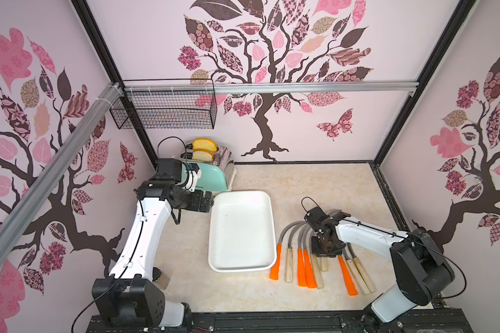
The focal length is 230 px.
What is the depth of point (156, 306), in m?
0.46
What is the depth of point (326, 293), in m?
0.83
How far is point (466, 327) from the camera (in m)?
0.76
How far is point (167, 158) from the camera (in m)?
0.62
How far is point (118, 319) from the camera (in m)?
0.43
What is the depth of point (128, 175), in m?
1.02
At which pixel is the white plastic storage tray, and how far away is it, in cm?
(242, 238), 94.1 cm
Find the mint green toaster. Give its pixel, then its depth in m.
(213, 178), 1.003 m
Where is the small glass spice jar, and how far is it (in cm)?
(158, 277), 77.4 cm
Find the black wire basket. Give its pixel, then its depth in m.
(154, 114), 1.078 m
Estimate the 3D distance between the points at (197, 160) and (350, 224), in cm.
66.2
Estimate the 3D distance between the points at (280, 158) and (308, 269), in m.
0.61
